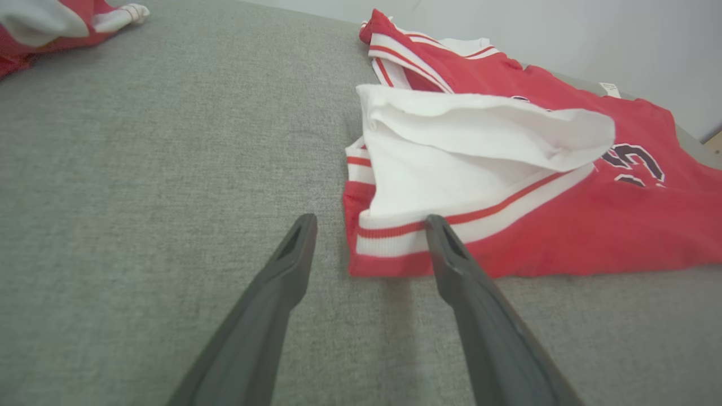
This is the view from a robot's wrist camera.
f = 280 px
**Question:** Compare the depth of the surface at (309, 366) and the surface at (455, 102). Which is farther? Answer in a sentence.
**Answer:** Of the surface at (309, 366) and the surface at (455, 102), the one with the larger depth is the surface at (455, 102).

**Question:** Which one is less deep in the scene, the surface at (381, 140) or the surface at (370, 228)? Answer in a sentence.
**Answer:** The nearer to the camera, of the surface at (381, 140) and the surface at (370, 228), is the surface at (370, 228).

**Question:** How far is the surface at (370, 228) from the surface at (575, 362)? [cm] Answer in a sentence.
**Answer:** Going straight from the surface at (370, 228) to the surface at (575, 362) covers 11.6 centimetres.

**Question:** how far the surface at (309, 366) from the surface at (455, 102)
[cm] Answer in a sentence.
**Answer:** From the surface at (309, 366) to the surface at (455, 102) it is 13.8 centimetres.

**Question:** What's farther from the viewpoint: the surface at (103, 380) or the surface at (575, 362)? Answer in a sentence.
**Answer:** Out of the surface at (103, 380) and the surface at (575, 362), the one further from the camera is the surface at (575, 362).

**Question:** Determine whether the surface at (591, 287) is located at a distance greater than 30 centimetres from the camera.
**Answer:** no

